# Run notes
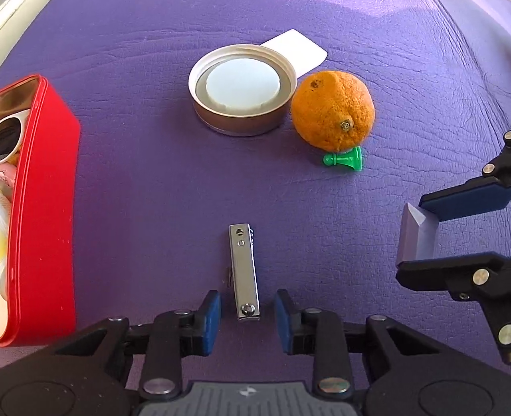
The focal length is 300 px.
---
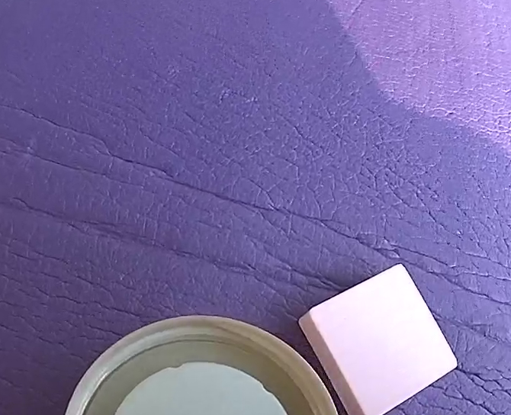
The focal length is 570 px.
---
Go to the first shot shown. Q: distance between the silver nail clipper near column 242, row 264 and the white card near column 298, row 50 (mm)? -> 178
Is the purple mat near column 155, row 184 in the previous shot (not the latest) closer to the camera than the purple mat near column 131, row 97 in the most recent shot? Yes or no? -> Yes.
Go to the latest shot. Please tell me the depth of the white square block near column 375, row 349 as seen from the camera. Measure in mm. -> 177
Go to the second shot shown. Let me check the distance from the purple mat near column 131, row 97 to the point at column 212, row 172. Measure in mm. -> 48
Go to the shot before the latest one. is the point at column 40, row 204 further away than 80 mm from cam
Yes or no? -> Yes.
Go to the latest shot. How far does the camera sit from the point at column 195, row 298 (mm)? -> 187
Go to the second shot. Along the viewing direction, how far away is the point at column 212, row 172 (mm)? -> 215
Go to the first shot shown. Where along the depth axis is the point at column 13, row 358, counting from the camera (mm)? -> 144
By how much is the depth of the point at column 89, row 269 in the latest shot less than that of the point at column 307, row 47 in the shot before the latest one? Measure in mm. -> 40
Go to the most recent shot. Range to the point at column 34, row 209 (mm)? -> 192
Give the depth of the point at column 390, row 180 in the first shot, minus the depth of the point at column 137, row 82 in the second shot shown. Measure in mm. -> -38
